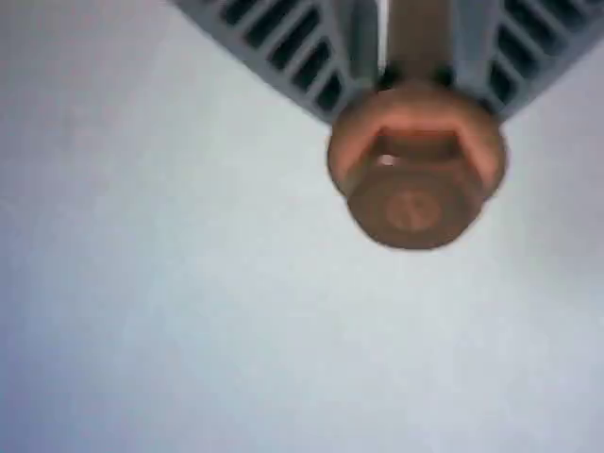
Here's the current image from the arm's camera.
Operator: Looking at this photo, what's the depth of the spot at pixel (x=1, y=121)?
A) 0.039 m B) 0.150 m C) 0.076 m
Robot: B
